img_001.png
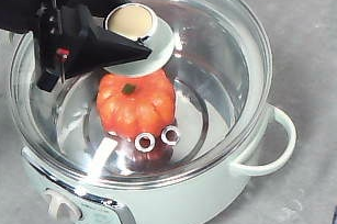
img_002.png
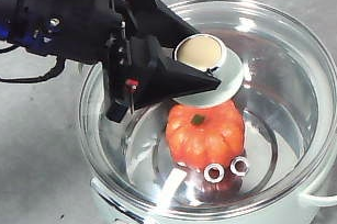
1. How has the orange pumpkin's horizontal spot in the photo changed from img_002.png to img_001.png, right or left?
left
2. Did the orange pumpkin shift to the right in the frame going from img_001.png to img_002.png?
yes
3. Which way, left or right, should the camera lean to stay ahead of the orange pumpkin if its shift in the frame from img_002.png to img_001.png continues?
left
